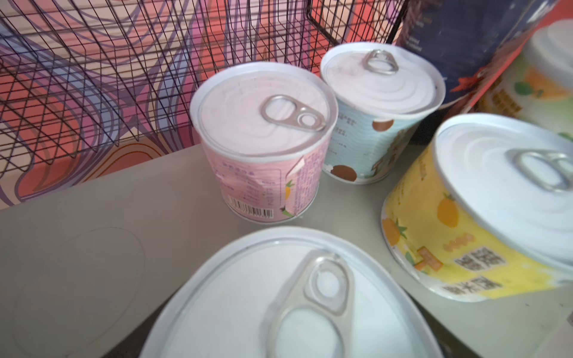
Input: How far past the fingertips, in the pointing direction, is the white-lidded can at x=389, y=87 in mm? Roughly is fine. Reply in plain English.
Output: Close to 67 millimeters.
Input: In the tool frame, what's the up-or-down component of the offset to the white-lidded can at x=389, y=87 from the tool axis in mm? Roughly is fine. Reply in plain English.
Output: About 78 millimeters up.
Input: From the wrist camera's point of view, how high or low is the pink can at x=265, y=108 relative to the gripper's aim in mm? Roughly is fine. Reply in plain English.
Output: 70 millimeters up in the tool frame.
Input: Give the two-axis move, ignoring depth, that centers the gripper on the yellow can at x=478, y=206. Answer in mm. Roughly is fine. Reply in plain English.
Output: Needs 72 millimeters right and 44 millimeters up to point at the yellow can at x=478, y=206.
Input: For alignment with the pink can at x=265, y=108, what lateral step should the arm take in mm? Roughly is fine. Reply in plain English.
Output: It's 11 millimeters left.
Input: to reach the white-lidded can at x=389, y=87 do the jaws go right?
Output: yes
